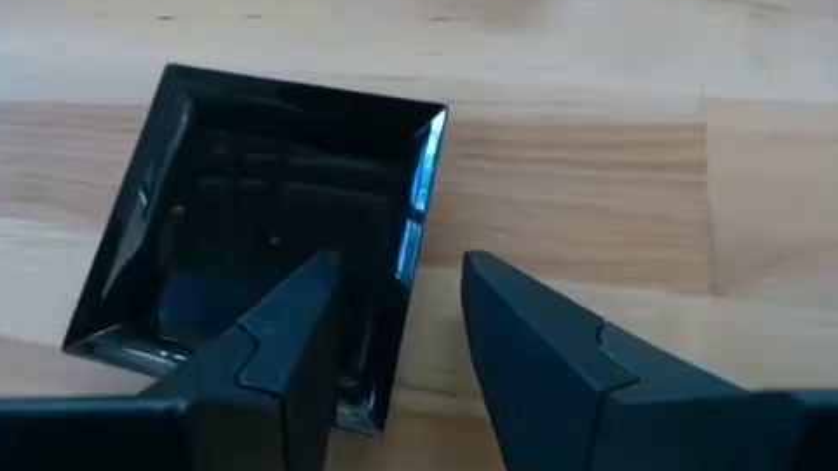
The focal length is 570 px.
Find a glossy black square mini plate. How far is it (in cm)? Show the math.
Position in the image: (281, 168)
Edge pixels: (114, 209), (413, 270)
Apparent span = √((413 − 114)² + (270 − 209)²) = 305 px
Real span ≈ 6.2 cm
Distance = focal length × real span ÷ apparent span = 570 × 6.2 ÷ 305 = 11.6 cm
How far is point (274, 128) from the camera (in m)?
0.13
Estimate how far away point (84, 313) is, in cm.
11.1
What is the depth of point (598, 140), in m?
0.12
